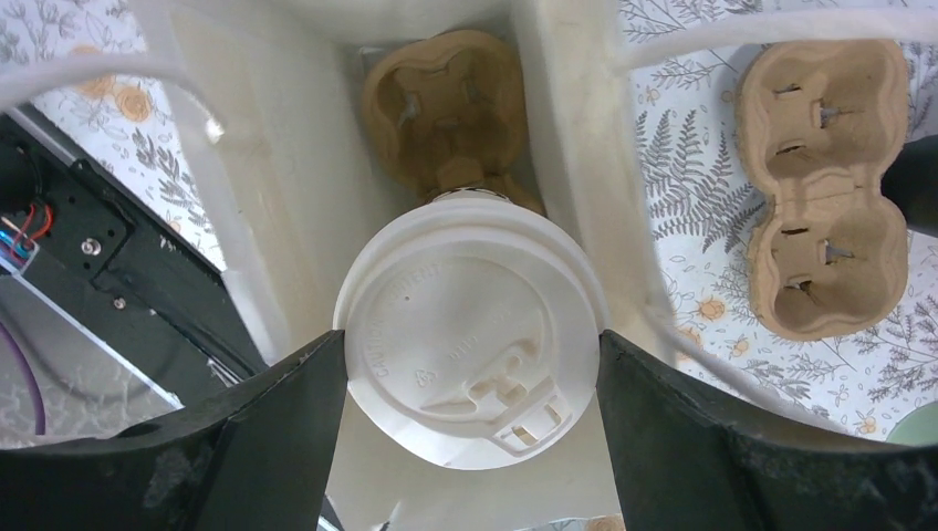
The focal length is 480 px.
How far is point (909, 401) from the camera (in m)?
0.423
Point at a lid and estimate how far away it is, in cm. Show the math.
Pixel: (473, 314)
Endpoints: (442, 465), (495, 200)
Apparent span = √((495 − 442)² + (465 − 200)²) = 270 px
Physical span ≈ 8.5 cm
Depth = focal length × physical span / apparent span = 480 × 8.5 / 270 = 15.1 cm
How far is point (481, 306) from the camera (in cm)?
14.2
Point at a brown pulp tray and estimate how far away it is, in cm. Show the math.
Pixel: (822, 107)
Endpoints: (822, 41), (822, 336)
Apparent span = 336 − 41 = 295 px
Physical span ≈ 20.6 cm
Depth = focal length × physical span / apparent span = 480 × 20.6 / 295 = 33.5 cm
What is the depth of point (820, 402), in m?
0.427
